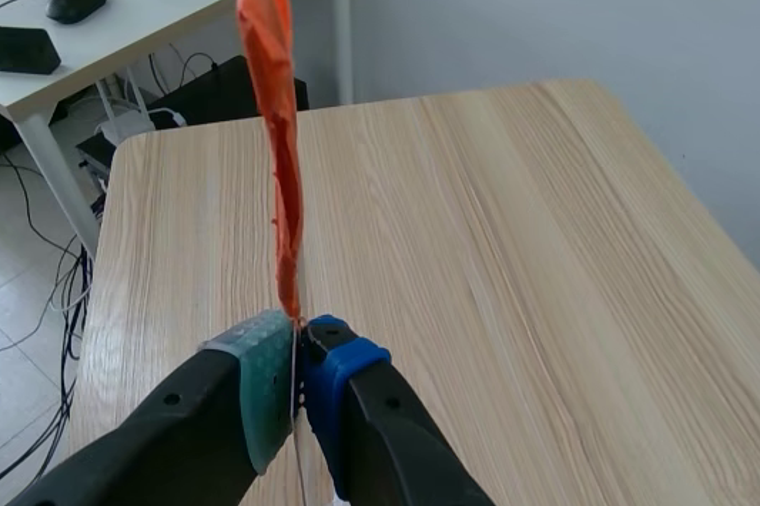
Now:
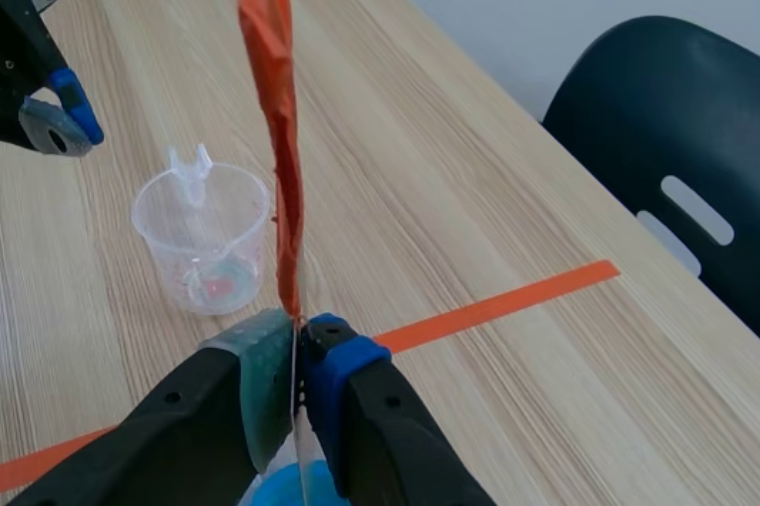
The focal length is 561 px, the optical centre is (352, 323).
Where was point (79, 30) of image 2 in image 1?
[257, 171]
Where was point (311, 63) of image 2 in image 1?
[521, 245]
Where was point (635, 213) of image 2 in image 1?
out of view
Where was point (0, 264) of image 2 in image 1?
out of view
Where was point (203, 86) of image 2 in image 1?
[384, 268]
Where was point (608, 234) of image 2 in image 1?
out of view
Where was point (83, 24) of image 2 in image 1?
[263, 164]
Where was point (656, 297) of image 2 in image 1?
out of view
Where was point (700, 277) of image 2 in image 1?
out of view
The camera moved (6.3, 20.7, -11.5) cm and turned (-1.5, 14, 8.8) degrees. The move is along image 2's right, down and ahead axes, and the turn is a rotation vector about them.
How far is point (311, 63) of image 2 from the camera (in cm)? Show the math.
Same point in image 1: (521, 245)
Lens distortion: small
Without the rotation = (521, 245) rotated by (1.5, -14, -8.8) degrees = (366, 219)
Disparity in y = 219 − 63 = 156 px
Pixels from centre = 219 − 323 = -104 px
Depth = (focal length × move down − pixels from centre × move ahead) / disparity = (561 × 20.7 − (-104) × (-11.5)) / 156 = (11612.7 − 1196) / 156 = 10416.7 / 156 = 66.8 cm
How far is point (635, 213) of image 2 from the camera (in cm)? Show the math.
Same point in image 1: out of view, so can't triangulate
Depth by eye ≈ 70.7 cm
